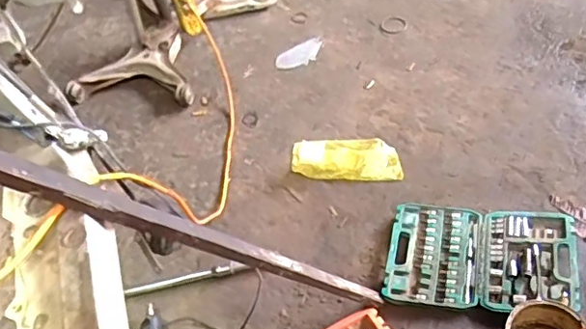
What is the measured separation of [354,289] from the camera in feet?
3.337

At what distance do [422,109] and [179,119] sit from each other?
0.663m

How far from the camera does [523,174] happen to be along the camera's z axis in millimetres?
1278

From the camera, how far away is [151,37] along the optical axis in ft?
5.784

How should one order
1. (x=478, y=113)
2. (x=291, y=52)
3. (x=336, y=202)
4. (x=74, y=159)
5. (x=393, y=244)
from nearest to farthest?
(x=74, y=159), (x=393, y=244), (x=336, y=202), (x=478, y=113), (x=291, y=52)

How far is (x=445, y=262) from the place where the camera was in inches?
44.08

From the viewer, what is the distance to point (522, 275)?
3.426 feet

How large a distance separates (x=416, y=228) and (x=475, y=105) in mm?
485

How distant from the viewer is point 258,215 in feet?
4.313

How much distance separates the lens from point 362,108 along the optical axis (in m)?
1.534

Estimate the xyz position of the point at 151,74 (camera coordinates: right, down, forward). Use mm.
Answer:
(-386, -248, 1711)

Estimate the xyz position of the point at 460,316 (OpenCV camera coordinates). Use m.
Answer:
(0.333, 0.306, 1.039)

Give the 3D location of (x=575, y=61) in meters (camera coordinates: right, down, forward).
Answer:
(0.824, -0.309, 1.512)

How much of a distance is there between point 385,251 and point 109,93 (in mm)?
958

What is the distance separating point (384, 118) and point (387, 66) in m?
0.221

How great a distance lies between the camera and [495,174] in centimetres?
129.0

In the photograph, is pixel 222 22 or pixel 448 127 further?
pixel 222 22

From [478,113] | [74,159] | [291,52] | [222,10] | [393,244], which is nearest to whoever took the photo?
[74,159]

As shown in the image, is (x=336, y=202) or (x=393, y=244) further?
(x=336, y=202)

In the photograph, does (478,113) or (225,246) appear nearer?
(225,246)

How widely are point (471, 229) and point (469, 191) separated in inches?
5.47

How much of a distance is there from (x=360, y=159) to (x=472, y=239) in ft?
1.152

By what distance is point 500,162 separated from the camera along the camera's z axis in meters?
1.315
